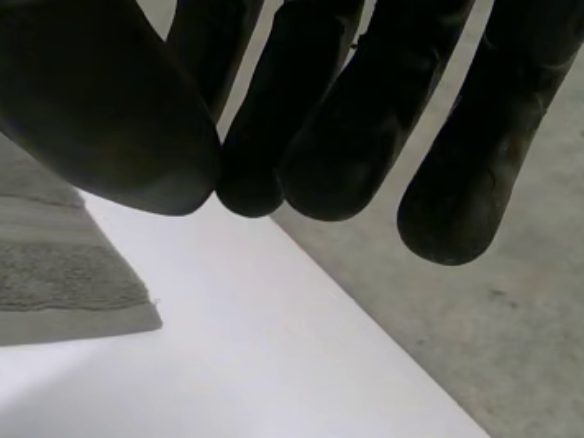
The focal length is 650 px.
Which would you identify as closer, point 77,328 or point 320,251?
point 77,328

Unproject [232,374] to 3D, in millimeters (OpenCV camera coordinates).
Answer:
(-38, 99, 405)

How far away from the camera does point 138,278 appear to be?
41.3 cm

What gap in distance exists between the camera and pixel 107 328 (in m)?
0.354

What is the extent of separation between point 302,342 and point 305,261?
0.161 metres

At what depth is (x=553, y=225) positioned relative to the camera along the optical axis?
2.024 feet

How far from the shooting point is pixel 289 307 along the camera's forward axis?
548 millimetres

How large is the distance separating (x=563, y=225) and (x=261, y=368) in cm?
33.6

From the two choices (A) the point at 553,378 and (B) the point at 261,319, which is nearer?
(B) the point at 261,319

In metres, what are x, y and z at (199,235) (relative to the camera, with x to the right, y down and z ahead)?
(-0.078, 0.014, 0.537)

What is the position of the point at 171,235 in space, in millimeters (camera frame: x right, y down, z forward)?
(-95, 13, 503)

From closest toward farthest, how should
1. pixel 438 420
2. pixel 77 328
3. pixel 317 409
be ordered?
pixel 77 328 < pixel 317 409 < pixel 438 420

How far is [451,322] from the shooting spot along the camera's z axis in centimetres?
65.6

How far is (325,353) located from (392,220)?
18.6cm

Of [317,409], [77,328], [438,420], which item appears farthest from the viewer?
[438,420]

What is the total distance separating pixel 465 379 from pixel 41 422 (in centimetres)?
49.0

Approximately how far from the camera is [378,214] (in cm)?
66.4

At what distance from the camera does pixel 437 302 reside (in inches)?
25.89

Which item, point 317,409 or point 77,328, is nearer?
point 77,328

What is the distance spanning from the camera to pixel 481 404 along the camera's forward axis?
65.8cm

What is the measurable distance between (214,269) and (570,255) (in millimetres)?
336

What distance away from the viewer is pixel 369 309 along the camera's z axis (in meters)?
0.679

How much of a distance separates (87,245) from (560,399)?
484 millimetres
